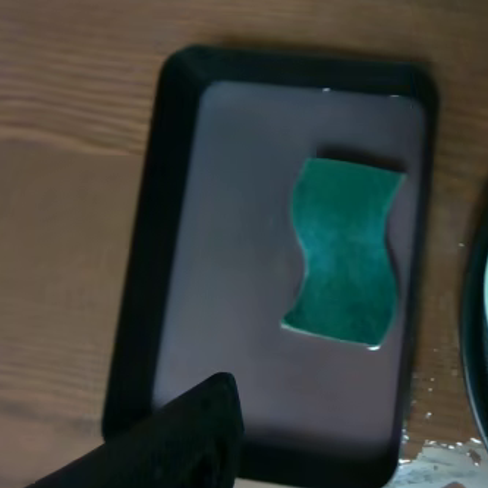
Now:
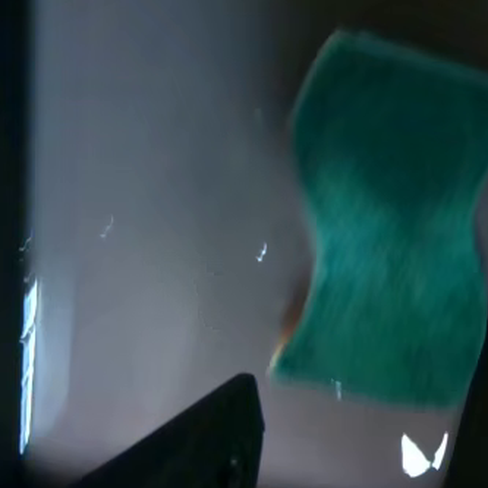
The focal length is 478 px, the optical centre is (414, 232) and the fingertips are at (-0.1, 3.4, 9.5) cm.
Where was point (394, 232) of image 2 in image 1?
[337, 243]
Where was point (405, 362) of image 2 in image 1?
[348, 311]
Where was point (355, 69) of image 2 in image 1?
[317, 170]
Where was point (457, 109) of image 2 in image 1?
[363, 182]
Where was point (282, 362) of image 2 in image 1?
[285, 319]
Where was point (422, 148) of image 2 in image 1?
[348, 202]
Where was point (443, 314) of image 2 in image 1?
[368, 286]
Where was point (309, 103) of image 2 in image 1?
[297, 188]
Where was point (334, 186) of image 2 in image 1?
[309, 224]
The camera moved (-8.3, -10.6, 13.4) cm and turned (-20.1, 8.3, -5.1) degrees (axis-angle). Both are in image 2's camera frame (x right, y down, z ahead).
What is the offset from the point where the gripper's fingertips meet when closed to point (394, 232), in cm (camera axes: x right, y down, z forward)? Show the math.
Same point in image 1: (337, 243)
Lens distortion: small
Without the rotation = (337, 243) rotated by (20.1, -8.3, 5.1) degrees = (263, 55)
Parallax in y = 55 - 232 = -177 px
Pixels from centre = 55 - 232 = -177 px
Depth = (focal length * move down - pixels from centre * move ahead) / parallax = (478 * (-10.6) - (-177) * 13.4) / (-177) = (-5066.8 - (-2371.8)) / (-177) = -2695 / (-177) = 15.2 cm
Right of the camera = (x - centre x) * depth / focal length = (394 - 414) * 15.2 / 478 = -0.6 cm
Down from the camera = (y - centre y) * depth / focal length = (232 - 232) * 15.2 / 478 = 0.0 cm
From the fingertips = (right, down, depth) - fingertips = (-0.6, 0.0, 15.2) - (-0.1, 3.4, 9.5) = (-0.5, -3.4, 5.7) cm
Is that point where the fingertips would close? no
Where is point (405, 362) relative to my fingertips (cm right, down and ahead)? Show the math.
Same point in image 1: (348, 311)
Lens distortion: small
Without the rotation = (348, 311) rotated by (20.1, -8.3, 5.1) degrees = (275, 132)
Parallax in y = 132 - 362 = -230 px
Pixels from centre = 132 - 232 = -100 px
Depth = (focal length * move down - pixels from centre * move ahead) / parallax = (478 * (-10.6) - (-100) * 13.4) / (-230) = (-5066.8 - (-1340)) / (-230) = -3726.8 / (-230) = 16.2 cm
Right of the camera = (x - centre x) * depth / focal length = (405 - 414) * 16.2 / 478 = -0.3 cm
Down from the camera = (y - centre y) * depth / focal length = (362 - 232) * 16.2 / 478 = 4.4 cm
From the fingertips = (right, down, depth) - fingertips = (-0.3, 4.4, 16.2) - (-0.1, 3.4, 9.5) = (-0.2, 1.0, 6.7) cm
Is that point where the fingertips would close? no
